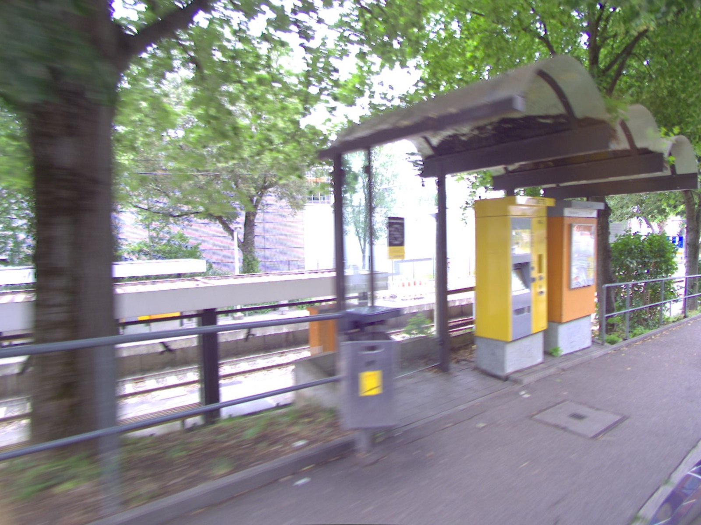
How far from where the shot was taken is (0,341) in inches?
572

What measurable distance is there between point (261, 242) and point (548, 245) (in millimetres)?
33256

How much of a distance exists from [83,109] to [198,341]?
47.9 feet

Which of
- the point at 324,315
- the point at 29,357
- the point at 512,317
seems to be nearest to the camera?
the point at 512,317

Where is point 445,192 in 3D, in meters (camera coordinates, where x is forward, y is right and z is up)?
(4.84, 1.06, 0.75)

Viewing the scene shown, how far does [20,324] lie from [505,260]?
6960mm

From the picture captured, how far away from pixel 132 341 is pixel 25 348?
11.6 feet

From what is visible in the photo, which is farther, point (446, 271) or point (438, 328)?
point (438, 328)

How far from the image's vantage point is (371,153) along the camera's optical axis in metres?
3.56

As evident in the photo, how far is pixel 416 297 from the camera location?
24.8 metres

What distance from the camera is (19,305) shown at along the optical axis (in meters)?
6.60

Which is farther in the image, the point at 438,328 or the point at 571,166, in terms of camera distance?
the point at 438,328

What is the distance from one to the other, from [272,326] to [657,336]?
13.5 metres

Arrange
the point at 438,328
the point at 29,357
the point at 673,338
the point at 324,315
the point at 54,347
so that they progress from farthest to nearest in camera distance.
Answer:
the point at 54,347, the point at 29,357, the point at 438,328, the point at 324,315, the point at 673,338

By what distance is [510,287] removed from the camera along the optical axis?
4817 mm

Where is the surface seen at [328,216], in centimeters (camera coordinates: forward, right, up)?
(3870, -194, 397)

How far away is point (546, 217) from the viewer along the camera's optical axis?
5.47m

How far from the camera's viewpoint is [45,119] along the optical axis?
272 centimetres

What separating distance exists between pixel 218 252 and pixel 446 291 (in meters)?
34.1

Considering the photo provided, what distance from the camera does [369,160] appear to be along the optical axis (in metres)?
3.60

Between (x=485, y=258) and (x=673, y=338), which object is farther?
(x=673, y=338)

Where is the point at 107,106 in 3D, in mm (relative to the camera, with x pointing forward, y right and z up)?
(2135, -1194, 739)

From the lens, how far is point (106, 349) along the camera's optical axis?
14.7m
